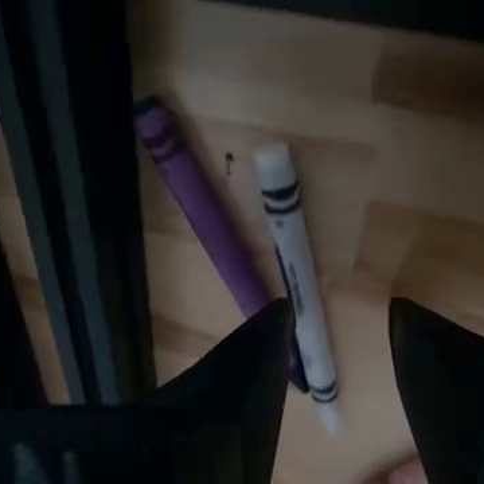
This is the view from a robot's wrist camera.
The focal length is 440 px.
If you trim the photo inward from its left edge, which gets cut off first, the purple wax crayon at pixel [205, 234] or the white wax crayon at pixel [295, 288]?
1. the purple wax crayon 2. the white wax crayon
1
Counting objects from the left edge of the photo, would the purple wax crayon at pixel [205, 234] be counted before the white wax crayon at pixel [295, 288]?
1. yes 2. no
1
